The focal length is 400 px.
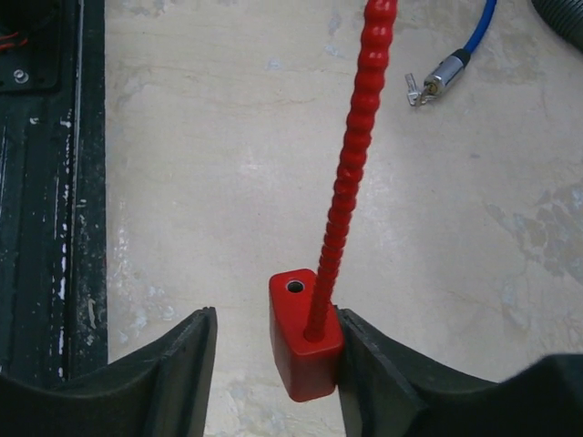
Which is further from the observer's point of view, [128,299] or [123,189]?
[123,189]

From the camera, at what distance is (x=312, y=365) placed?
0.388ft

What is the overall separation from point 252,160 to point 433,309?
8.63 inches

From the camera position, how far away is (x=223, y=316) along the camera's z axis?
1.118 ft

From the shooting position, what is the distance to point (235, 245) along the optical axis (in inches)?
14.29

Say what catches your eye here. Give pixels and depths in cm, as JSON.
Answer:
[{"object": "key", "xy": [414, 89], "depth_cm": 43.4}]

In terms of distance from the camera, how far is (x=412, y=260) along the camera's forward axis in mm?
369

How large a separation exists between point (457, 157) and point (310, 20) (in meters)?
0.23

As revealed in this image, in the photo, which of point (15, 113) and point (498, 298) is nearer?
point (498, 298)

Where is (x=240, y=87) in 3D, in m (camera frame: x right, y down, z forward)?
(-0.055, -0.139, 0.422)

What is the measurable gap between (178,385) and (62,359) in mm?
296

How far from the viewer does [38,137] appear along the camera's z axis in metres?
0.38

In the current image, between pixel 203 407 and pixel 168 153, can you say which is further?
pixel 168 153

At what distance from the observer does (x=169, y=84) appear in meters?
0.42

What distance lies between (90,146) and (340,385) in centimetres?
36.3

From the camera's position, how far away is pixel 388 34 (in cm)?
7.1

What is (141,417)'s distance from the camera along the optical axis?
6.3 cm

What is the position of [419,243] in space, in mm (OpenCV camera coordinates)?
(120, 24, 375)
